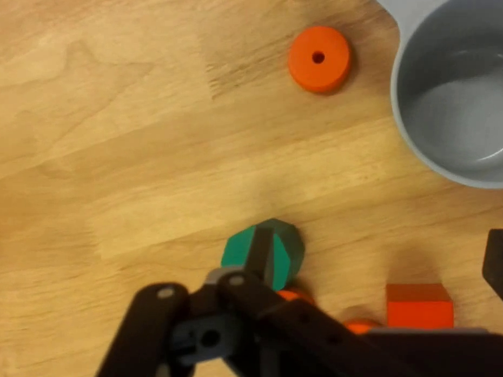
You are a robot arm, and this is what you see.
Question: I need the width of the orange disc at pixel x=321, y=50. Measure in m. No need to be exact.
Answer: 0.04 m

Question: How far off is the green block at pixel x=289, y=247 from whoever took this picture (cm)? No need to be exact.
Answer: 22 cm

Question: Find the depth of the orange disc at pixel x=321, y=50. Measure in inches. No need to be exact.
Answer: 9 in

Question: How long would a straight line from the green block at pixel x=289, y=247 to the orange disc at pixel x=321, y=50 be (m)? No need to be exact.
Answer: 0.11 m

